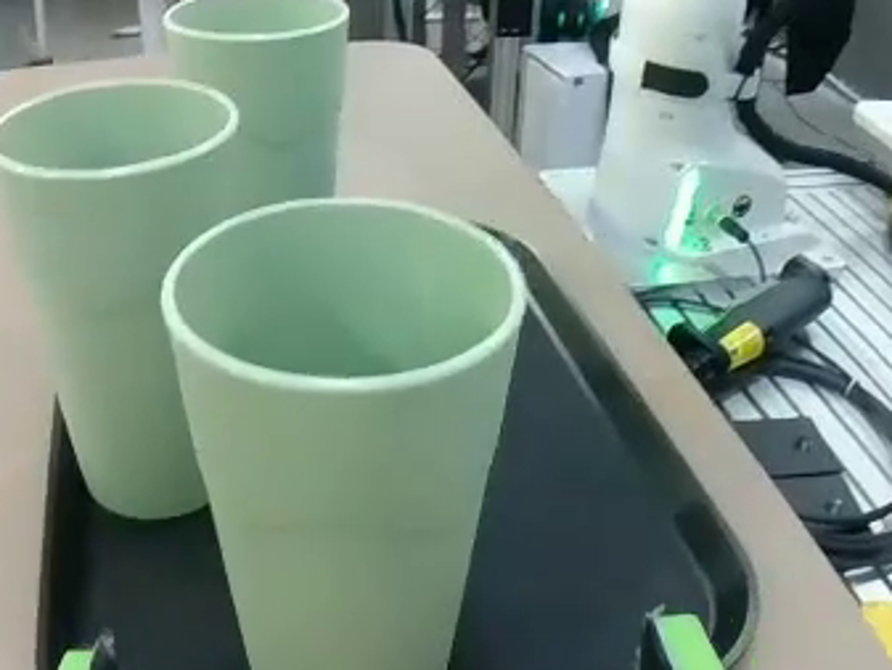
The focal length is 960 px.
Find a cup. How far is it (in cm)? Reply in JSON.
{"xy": [348, 332], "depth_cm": 28.3}
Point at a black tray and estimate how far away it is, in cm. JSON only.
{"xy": [599, 530], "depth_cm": 37.7}
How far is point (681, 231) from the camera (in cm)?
82.5
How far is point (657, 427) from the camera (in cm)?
40.8
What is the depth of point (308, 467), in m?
0.208
